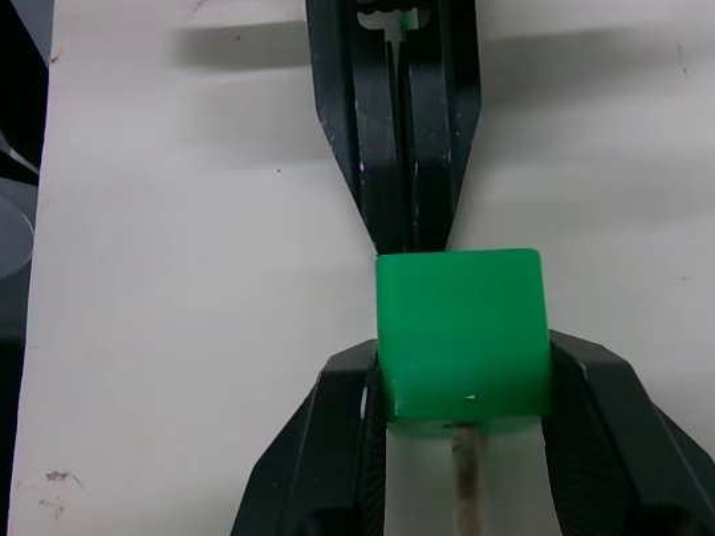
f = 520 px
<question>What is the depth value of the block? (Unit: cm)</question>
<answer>Around 8.1 centimetres.</answer>
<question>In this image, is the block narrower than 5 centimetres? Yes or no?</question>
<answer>Yes.</answer>
